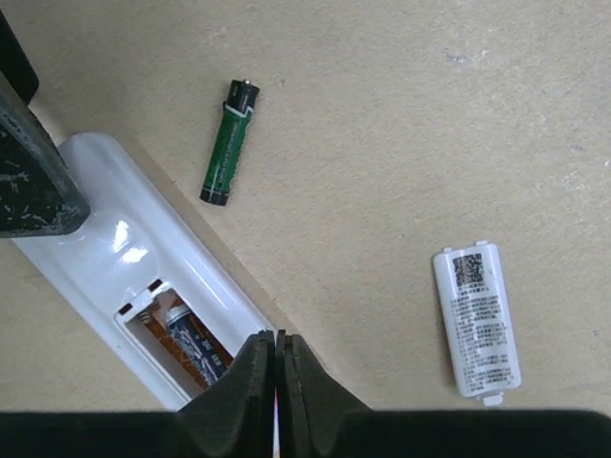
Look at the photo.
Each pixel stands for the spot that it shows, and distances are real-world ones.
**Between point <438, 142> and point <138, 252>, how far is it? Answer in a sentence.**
The 3D distance between point <138, 252> and point <438, 142> comes to 4.4 in.

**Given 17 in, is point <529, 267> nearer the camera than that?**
Yes.

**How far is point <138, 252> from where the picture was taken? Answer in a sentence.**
Point <138, 252> sits 6.6 in from the camera.

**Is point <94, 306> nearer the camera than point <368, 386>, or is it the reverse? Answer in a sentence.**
In the depth comparison of point <94, 306> and point <368, 386>, the closer one is point <94, 306>.

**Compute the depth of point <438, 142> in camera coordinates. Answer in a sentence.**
Point <438, 142> has a depth from the camera of 7.4 in.

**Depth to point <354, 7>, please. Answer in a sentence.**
From the lens, point <354, 7> is about 7.0 in away.

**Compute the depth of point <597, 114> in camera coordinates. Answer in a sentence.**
From where the picture was taken, point <597, 114> is about 7.4 in away.

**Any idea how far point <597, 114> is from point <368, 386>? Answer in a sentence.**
The distance of point <597, 114> from point <368, 386> is about 5.1 in.

